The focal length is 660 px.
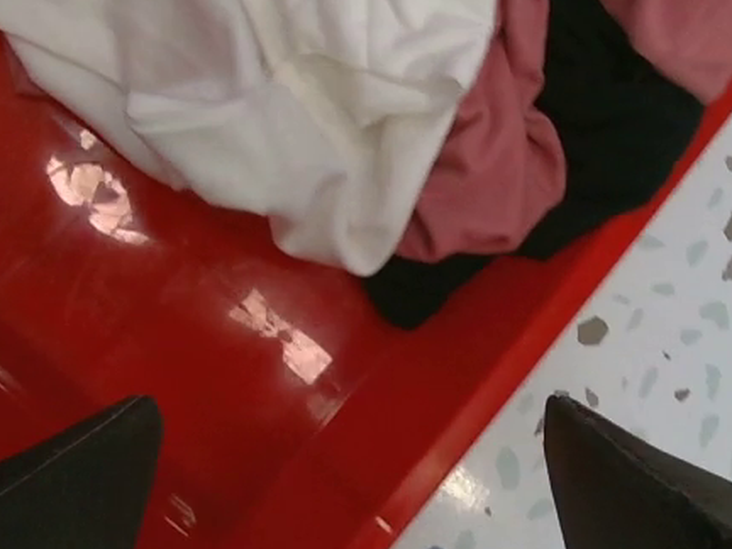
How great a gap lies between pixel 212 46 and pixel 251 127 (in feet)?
0.100

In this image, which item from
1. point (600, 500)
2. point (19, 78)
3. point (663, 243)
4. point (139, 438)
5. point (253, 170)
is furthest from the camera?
point (663, 243)

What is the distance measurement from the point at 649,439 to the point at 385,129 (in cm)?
22.3

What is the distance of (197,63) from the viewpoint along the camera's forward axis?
22.5 cm

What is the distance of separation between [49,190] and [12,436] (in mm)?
90

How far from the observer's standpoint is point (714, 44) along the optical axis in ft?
0.758

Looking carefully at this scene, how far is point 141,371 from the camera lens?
0.835 feet

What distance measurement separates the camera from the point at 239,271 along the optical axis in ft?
0.879

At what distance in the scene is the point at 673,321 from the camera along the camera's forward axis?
1.120ft

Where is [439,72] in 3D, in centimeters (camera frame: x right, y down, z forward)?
(2.3, -6.2, 20.5)

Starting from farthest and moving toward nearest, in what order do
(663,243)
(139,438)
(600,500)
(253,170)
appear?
(663,243) → (253,170) → (139,438) → (600,500)

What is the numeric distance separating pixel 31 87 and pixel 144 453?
0.164 meters

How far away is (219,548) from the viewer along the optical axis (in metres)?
0.251

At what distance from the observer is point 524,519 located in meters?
0.308

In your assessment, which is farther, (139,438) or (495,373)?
(495,373)

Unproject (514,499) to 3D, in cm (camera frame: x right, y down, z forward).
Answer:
(7.0, 10.6, 30.6)

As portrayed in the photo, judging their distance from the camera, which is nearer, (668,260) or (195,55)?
(195,55)

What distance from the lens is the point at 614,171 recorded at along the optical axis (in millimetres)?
237

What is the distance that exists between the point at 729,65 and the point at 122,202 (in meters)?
0.227

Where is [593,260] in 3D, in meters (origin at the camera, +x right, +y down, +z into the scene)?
(0.082, -0.005, 0.234)

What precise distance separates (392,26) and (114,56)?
0.326ft

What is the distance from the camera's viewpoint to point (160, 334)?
257mm

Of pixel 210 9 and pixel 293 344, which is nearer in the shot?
pixel 210 9
